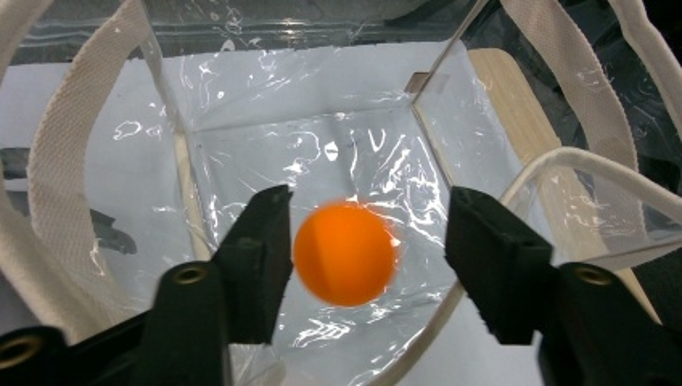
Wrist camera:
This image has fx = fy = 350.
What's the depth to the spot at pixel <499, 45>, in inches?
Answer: 18.1
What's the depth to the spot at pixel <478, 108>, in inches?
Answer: 15.8
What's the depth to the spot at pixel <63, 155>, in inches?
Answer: 5.4
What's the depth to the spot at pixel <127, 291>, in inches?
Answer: 10.0
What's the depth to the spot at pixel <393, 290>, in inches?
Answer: 11.8
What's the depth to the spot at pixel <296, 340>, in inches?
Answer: 10.5
